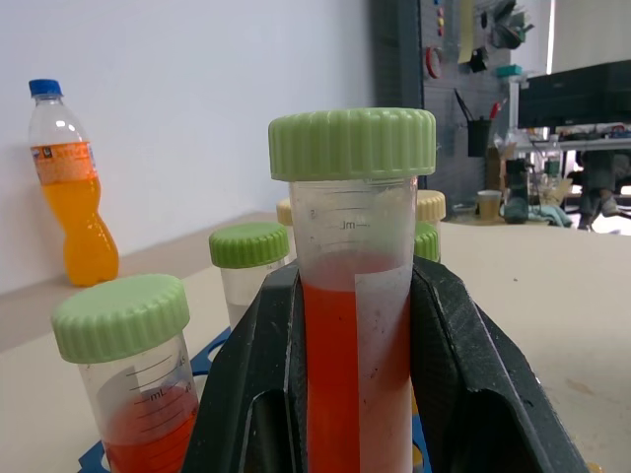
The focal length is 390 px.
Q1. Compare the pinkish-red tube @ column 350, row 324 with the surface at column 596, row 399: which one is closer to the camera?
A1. The pinkish-red tube @ column 350, row 324.

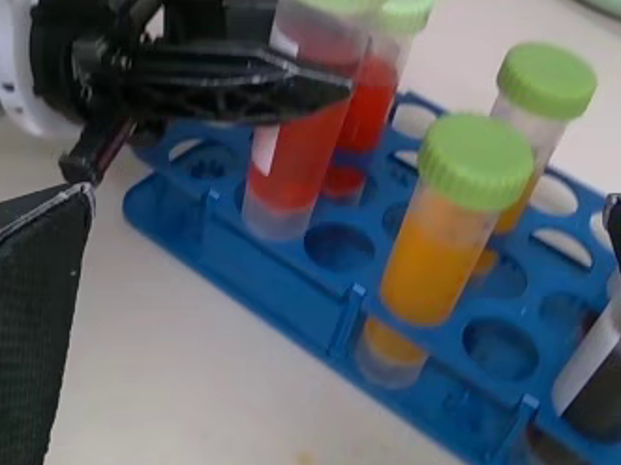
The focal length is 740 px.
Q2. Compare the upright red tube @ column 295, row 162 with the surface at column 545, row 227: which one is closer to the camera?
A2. The upright red tube @ column 295, row 162.

